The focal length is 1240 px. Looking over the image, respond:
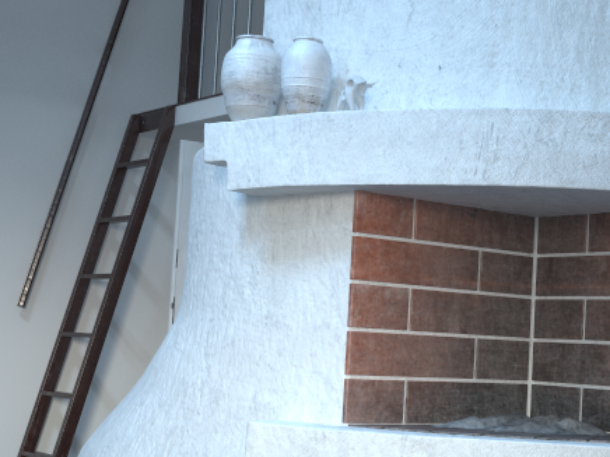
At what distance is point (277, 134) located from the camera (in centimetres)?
385

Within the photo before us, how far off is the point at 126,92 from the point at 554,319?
4.25 metres

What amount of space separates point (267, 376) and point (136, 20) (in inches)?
168

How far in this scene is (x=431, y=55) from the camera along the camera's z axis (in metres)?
3.76

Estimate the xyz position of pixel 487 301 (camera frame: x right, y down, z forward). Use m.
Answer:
(0.60, 0.24, 4.06)

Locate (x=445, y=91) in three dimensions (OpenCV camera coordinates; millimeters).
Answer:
(424, -414, 3728)

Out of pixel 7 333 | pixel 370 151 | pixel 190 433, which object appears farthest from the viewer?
pixel 7 333

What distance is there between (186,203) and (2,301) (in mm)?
1177

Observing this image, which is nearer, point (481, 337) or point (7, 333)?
point (481, 337)

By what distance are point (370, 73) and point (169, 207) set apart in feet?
13.6

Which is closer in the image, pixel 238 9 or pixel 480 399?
pixel 480 399

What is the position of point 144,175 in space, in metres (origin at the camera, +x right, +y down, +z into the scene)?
(-0.90, -0.30, 7.18)

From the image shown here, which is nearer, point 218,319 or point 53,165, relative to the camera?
point 218,319

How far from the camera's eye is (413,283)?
12.7 feet

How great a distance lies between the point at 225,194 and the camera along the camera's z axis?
14.1 feet

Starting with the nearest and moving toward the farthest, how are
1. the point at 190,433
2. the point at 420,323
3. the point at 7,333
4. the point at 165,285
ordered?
the point at 420,323, the point at 190,433, the point at 7,333, the point at 165,285

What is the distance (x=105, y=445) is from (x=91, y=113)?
3319 millimetres

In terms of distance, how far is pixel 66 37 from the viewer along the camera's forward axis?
7.52 m

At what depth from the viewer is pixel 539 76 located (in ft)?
11.9

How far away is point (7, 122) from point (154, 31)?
1125 mm

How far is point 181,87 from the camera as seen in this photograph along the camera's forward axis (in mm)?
7269

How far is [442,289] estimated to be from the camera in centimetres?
396

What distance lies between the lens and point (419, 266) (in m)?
3.90
